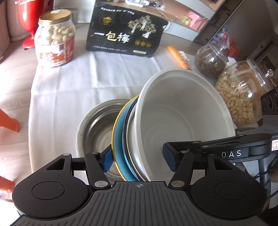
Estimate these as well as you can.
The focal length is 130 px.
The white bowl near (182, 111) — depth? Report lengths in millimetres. 180 millimetres
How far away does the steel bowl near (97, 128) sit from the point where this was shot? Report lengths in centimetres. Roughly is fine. 23 centimetres
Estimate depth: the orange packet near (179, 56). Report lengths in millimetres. 525 millimetres
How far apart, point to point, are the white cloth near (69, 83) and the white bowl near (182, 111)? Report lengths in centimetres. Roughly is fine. 27 centimetres
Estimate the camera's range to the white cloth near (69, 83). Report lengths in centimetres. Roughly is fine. 29 centimetres
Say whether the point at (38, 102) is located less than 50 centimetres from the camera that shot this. yes
